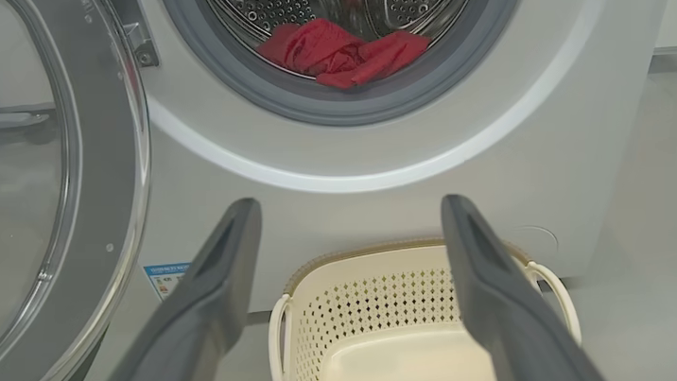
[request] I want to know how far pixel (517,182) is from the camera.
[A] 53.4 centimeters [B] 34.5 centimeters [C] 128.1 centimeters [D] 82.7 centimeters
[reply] A
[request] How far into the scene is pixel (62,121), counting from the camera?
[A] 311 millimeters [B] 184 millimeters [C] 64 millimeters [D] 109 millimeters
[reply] A
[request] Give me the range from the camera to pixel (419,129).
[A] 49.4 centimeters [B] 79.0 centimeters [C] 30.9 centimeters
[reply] A
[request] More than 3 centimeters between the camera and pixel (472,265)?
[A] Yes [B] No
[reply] A
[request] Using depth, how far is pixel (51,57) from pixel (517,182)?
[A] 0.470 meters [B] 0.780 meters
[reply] A
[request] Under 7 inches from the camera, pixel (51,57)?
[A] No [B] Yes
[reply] A
